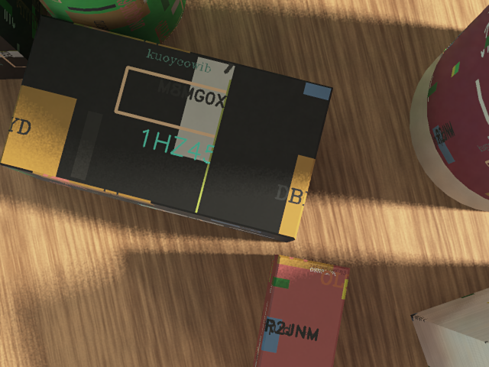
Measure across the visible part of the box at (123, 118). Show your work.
Real size: about 12.2 cm
Edge pixels: (19, 92), (313, 166)
Size in the image = sqrt((313 - 19)^2 + (166 - 92)^2) = 303 px
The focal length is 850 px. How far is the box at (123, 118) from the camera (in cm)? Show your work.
Depth = focal length * real size / size in the image = 850 * 12.2 / 303 = 34.2 cm
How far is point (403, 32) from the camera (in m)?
0.42
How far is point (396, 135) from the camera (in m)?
0.42
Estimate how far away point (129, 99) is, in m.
0.34
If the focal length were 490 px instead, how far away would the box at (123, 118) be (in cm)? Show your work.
Depth = focal length * real size / size in the image = 490 * 12.2 / 303 = 19.7 cm
